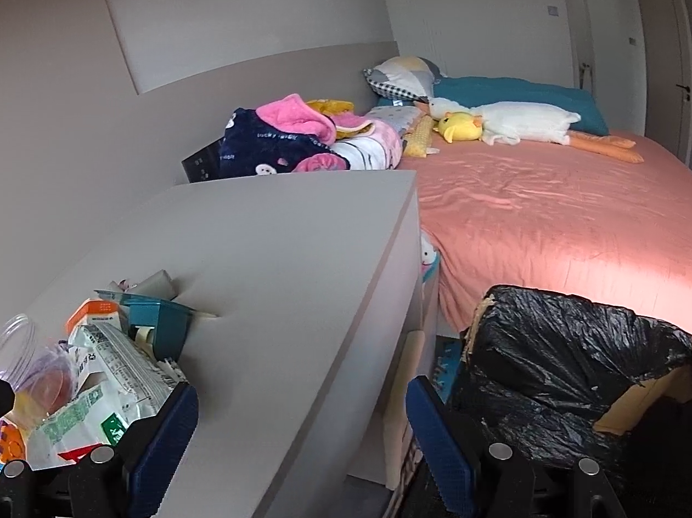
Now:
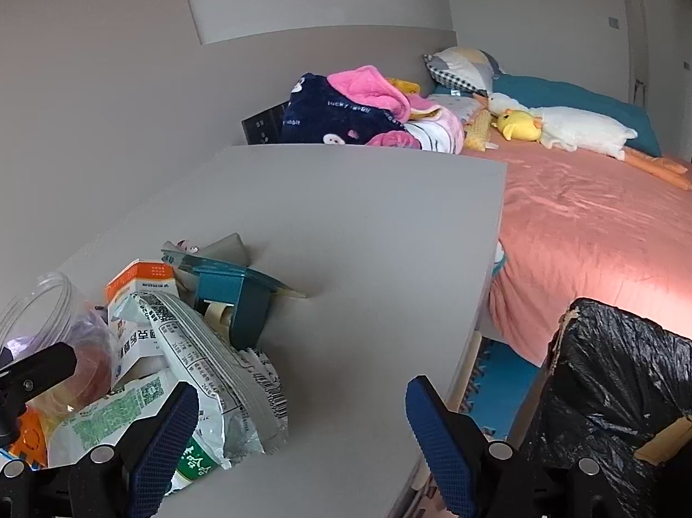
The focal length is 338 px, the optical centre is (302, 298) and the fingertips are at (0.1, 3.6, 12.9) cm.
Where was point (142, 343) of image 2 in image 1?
[91, 364]
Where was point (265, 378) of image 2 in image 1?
[173, 379]
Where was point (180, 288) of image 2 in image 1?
[122, 319]
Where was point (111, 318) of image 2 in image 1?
[69, 347]
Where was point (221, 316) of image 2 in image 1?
[146, 337]
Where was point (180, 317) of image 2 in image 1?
[112, 339]
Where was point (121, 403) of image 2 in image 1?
[76, 407]
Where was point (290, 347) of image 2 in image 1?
[200, 357]
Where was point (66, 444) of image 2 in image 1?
[38, 444]
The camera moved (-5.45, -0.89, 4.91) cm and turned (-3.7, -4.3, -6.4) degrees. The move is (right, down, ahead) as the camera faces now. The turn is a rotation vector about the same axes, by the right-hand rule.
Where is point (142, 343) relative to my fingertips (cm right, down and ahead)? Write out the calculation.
In image 1: (91, 364)
Lens distortion: too large to triangulate
Depth by eye ≈ 18.8 cm
Right of the camera ≈ -9.7 cm
Down from the camera ≈ 2.8 cm
From the fingertips = (right, down, depth) - fingertips = (-9.7, 2.8, 18.8) - (0.1, 3.6, 12.9) = (-9.8, -0.8, 5.9) cm
Between the fingers? no
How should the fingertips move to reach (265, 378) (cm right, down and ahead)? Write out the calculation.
In image 1: (173, 379)
Lens distortion: too large to triangulate
Depth by eye ≈ 15.5 cm
Right of the camera = (x - centre x) · depth / focal length = (265 - 302) · 15.5 / 338 = -1.7 cm
Down from the camera = (y - centre y) · depth / focal length = (378 - 298) · 15.5 / 338 = 3.7 cm
From the fingertips = (right, down, depth) - fingertips = (-1.7, 3.7, 15.5) - (0.1, 3.6, 12.9) = (-1.8, 0.1, 2.6) cm
Between the fingers? no
